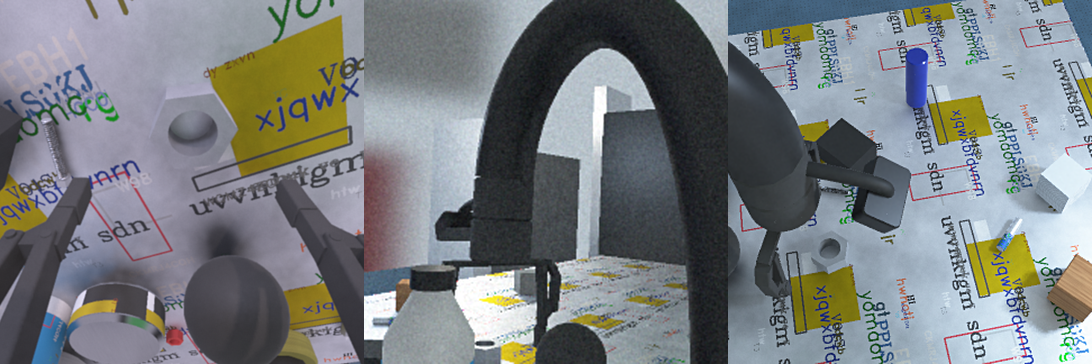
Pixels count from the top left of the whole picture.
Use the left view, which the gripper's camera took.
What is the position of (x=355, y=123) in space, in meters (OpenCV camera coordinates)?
(0.096, -0.033, 0.154)

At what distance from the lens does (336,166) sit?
0.556 ft

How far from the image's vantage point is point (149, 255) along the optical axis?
214 mm

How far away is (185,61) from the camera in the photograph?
13.1cm

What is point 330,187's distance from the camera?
179 mm

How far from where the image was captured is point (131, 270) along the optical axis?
224mm

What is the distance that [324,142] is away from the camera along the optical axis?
160 mm

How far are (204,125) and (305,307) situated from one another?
210 mm

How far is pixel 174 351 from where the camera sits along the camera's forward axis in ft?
1.013

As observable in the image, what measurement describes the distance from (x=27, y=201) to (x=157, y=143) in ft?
0.365

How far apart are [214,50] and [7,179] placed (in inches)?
5.95

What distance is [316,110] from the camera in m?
0.148

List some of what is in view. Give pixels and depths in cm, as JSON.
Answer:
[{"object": "ball", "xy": [237, 313], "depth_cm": 16.0}, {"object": "nut", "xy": [198, 146], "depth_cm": 14.6}, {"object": "bolt", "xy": [56, 154], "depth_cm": 15.1}, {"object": "can", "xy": [117, 324], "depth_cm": 20.6}]

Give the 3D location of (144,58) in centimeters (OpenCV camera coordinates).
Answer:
(-1.9, -6.2, 12.9)
